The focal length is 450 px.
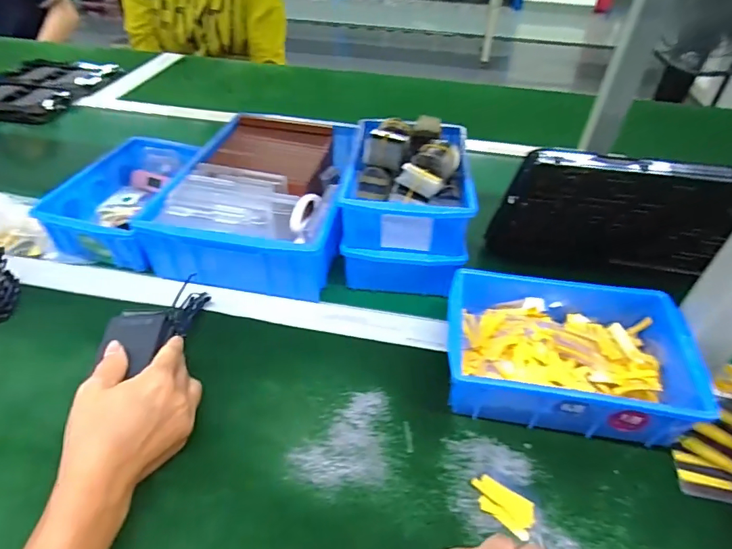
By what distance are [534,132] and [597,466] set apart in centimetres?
61.7

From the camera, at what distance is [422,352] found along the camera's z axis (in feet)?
1.468

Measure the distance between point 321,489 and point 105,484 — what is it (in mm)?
148

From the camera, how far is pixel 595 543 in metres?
0.327

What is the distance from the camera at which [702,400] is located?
351mm

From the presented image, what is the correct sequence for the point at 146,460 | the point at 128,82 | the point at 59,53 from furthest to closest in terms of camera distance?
1. the point at 59,53
2. the point at 128,82
3. the point at 146,460

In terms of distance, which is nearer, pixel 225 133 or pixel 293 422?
pixel 293 422

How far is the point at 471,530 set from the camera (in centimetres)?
33.2

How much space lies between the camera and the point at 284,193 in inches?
21.13

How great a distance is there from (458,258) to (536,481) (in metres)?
0.216

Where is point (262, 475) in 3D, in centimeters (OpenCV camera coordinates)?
(-8.1, 15.8, 35.6)

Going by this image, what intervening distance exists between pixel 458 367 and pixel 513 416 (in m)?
0.067

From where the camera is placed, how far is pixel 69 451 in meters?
0.295

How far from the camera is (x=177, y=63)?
1068 mm

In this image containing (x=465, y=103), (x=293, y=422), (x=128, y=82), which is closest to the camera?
(x=293, y=422)

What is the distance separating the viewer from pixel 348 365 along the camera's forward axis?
438 millimetres

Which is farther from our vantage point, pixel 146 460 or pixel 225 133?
pixel 225 133

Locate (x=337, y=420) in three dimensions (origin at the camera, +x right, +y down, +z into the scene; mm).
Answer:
(-25, 127, 394)

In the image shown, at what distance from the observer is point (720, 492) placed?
36.1 centimetres

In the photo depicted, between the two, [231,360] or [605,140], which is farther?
[605,140]

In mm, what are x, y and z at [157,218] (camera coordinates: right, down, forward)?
(-222, -60, 482)

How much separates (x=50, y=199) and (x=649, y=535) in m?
0.676

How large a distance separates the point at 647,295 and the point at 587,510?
0.200 metres
